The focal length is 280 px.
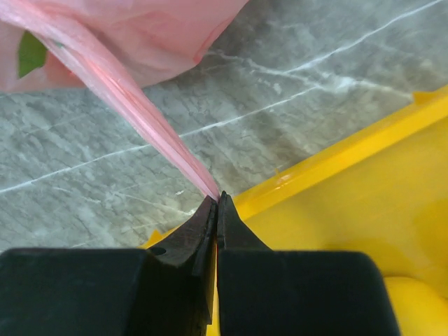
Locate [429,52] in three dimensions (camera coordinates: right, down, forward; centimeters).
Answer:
(16.0, -9.1, 21.9)

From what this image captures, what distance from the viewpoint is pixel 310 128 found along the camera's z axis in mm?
238

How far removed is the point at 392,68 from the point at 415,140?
6.6cm

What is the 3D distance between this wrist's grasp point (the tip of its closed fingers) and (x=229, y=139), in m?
0.10

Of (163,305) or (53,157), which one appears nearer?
(163,305)

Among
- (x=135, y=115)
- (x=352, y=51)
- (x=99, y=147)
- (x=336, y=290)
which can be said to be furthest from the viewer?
(x=99, y=147)

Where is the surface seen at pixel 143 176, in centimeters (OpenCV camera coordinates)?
(-7.9, 0.9, 25.4)

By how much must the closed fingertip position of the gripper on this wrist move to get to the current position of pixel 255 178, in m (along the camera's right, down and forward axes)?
(0.029, -0.007, 0.102)

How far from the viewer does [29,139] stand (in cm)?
24.7

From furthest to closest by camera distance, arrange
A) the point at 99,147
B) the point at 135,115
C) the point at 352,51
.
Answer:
1. the point at 99,147
2. the point at 352,51
3. the point at 135,115

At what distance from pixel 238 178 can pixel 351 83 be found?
0.408ft

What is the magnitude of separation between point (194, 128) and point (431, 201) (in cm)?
22.7

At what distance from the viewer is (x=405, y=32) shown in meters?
0.21

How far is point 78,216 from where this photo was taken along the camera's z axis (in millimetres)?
267

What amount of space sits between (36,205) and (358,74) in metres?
0.32

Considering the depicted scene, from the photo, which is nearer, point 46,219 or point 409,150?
point 409,150

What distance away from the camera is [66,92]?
235mm

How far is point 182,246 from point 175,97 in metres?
0.18

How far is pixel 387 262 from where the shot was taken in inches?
10.63

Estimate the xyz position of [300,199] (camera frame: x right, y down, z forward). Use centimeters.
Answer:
(6.6, 3.1, 25.4)

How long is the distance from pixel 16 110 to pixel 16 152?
0.04 meters

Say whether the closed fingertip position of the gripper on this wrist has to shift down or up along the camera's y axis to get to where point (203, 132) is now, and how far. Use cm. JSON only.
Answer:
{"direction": "up", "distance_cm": 4.9}

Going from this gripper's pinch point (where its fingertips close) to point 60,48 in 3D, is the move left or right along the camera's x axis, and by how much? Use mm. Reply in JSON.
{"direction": "left", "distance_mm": 67}

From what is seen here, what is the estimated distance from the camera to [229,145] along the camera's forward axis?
244 mm

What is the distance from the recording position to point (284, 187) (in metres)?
0.19

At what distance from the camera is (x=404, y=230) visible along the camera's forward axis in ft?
0.85

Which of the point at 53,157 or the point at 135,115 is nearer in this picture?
the point at 135,115
